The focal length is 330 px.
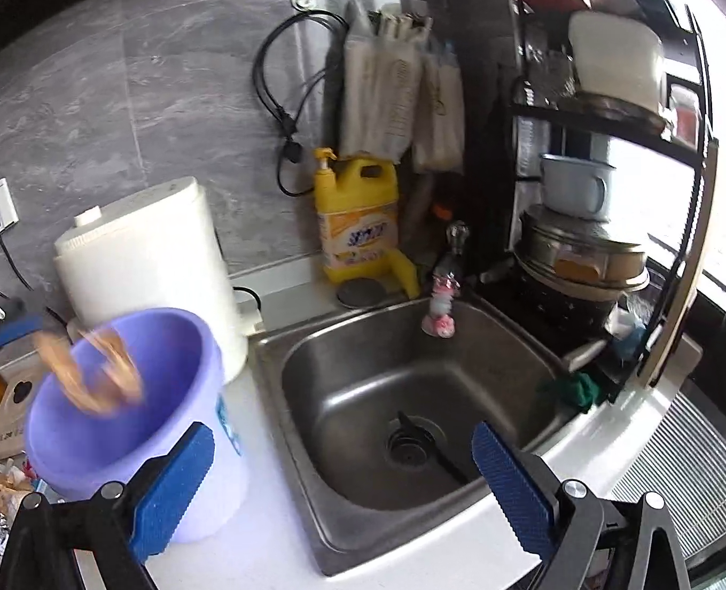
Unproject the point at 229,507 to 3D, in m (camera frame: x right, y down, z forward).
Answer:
(-0.118, 0.189, 0.232)

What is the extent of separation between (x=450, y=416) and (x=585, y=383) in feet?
0.835

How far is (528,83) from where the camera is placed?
0.375 metres

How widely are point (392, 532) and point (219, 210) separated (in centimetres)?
51.4

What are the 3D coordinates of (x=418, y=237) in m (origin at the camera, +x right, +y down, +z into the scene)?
(0.107, -0.113, 0.629)

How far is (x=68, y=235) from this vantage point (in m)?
0.251

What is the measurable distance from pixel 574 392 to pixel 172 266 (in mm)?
478

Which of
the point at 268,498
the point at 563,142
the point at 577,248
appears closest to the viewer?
the point at 268,498

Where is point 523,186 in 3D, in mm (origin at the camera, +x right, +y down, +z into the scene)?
(276, -192, 498)

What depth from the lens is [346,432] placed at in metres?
0.508

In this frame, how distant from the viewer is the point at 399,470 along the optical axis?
45.3 cm

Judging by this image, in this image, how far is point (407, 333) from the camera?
0.575 metres

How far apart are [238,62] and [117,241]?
1.145 ft

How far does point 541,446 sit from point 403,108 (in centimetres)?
50.3

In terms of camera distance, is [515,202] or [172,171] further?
[515,202]

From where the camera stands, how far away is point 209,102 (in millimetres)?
409

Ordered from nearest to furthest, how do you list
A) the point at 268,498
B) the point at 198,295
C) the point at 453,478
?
the point at 268,498 < the point at 198,295 < the point at 453,478

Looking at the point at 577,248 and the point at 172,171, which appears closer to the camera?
the point at 577,248

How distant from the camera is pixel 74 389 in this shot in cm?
20.7

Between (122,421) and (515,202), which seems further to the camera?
(515,202)

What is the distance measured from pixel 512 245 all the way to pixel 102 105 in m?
0.718

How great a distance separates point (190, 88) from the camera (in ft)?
1.252

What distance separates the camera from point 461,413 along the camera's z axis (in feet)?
1.715
